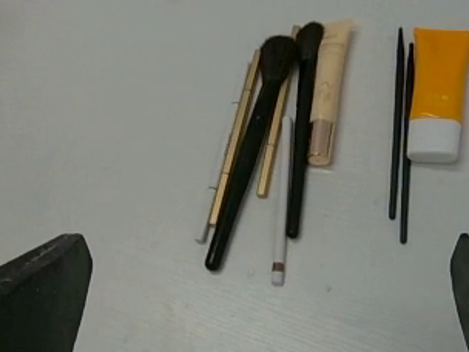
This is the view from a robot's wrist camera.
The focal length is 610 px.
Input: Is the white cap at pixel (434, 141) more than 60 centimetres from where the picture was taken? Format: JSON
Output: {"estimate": false}
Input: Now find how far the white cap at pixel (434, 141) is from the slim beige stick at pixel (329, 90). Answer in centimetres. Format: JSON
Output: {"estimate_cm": 8.5}
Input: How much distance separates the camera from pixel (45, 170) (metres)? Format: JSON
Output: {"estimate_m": 0.478}
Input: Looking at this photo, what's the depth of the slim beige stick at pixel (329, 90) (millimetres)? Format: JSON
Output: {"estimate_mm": 441}
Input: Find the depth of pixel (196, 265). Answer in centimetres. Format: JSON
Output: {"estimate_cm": 41.8}
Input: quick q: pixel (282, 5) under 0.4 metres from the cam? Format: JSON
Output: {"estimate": false}
